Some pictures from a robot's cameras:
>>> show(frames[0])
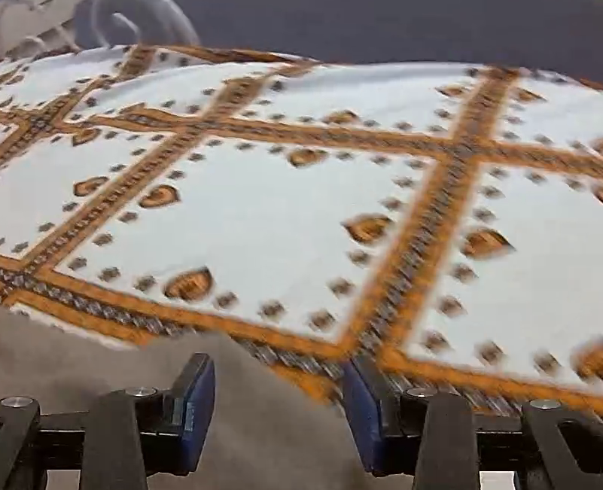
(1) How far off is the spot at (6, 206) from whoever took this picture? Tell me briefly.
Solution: Around 37.0 cm.
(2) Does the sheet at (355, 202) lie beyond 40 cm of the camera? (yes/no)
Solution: No.
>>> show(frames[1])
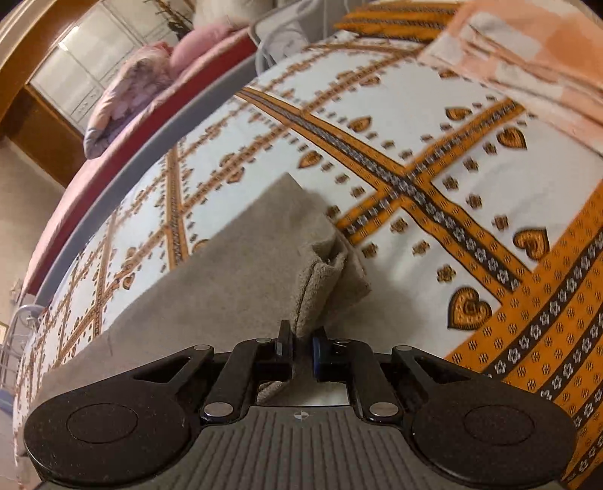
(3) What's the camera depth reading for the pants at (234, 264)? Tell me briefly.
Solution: 22.7 cm or so.
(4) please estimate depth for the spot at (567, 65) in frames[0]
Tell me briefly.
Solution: 86.2 cm from the camera.
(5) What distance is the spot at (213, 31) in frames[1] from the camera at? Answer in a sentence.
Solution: The spot at (213, 31) in frames[1] sits about 91.4 cm away.
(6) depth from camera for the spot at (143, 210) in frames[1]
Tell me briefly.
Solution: Roughly 43.8 cm.
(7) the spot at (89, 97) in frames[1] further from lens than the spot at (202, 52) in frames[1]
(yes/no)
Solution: Yes.
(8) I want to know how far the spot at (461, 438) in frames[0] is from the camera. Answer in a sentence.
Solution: The depth is 8.0 cm.
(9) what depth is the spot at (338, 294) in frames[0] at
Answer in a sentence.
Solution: I'd estimate 26.3 cm.
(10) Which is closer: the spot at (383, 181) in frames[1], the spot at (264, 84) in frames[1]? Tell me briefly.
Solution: the spot at (383, 181) in frames[1]
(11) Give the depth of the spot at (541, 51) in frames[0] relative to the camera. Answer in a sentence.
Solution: The spot at (541, 51) in frames[0] sits about 87.0 cm away.
